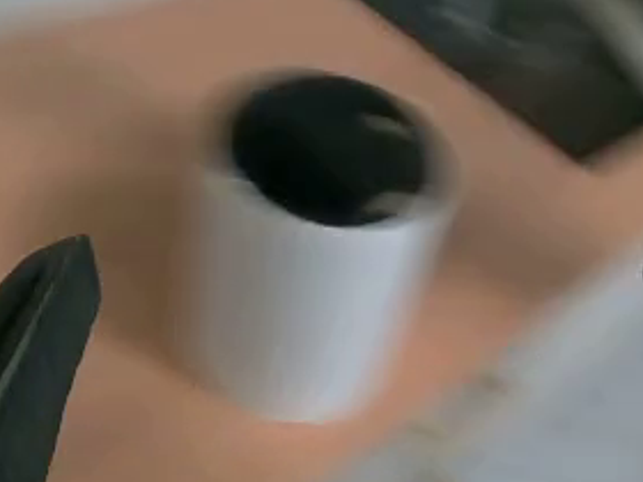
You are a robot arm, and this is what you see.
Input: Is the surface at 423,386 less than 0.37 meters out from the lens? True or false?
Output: false
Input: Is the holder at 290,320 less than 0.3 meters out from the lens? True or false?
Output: false
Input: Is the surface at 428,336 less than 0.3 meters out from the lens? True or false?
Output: false
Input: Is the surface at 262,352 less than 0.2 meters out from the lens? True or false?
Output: false
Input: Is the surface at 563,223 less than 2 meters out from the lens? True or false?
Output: true
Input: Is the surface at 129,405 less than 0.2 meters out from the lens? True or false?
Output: false
